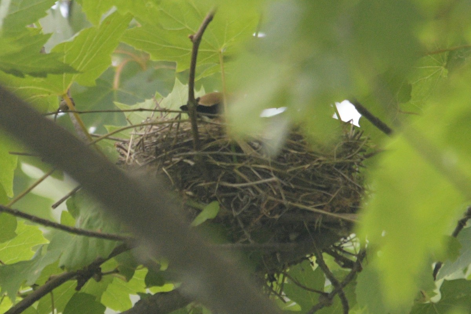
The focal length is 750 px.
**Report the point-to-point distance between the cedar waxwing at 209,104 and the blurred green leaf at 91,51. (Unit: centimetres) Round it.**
12 cm

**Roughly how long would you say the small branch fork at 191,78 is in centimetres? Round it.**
7 cm

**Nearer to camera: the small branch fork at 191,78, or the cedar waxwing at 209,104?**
The small branch fork

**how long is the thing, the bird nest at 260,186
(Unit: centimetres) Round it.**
14 cm

